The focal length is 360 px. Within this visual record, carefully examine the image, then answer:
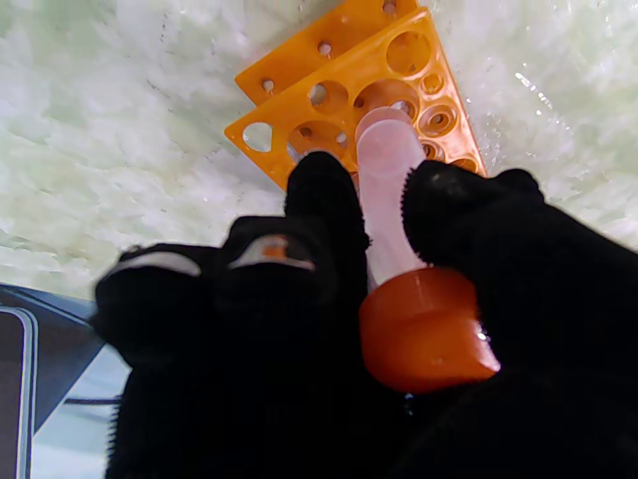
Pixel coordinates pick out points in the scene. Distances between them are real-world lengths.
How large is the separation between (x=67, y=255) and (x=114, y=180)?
110 mm

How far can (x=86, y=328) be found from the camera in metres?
0.474

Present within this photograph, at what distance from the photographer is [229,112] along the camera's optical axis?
219mm

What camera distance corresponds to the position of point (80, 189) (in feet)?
0.868

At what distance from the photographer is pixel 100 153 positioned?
0.241m

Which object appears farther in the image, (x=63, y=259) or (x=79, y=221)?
(x=63, y=259)

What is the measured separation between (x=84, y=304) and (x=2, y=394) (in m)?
0.115

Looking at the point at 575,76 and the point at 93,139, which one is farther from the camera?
the point at 93,139

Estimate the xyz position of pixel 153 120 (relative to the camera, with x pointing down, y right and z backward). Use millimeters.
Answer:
(-70, -97, -223)

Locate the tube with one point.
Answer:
(389, 193)

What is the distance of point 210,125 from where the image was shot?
0.226 metres

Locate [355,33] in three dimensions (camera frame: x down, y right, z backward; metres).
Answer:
(-0.102, 0.018, -0.180)

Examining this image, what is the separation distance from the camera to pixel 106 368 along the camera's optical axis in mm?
465

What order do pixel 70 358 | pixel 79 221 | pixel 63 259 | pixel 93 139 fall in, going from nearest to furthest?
pixel 93 139, pixel 79 221, pixel 63 259, pixel 70 358

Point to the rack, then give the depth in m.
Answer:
[356,100], 0.161 m

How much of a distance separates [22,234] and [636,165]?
483 mm

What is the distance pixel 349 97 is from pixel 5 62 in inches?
7.05

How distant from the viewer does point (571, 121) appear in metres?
0.229

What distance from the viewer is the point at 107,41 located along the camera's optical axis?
187 mm
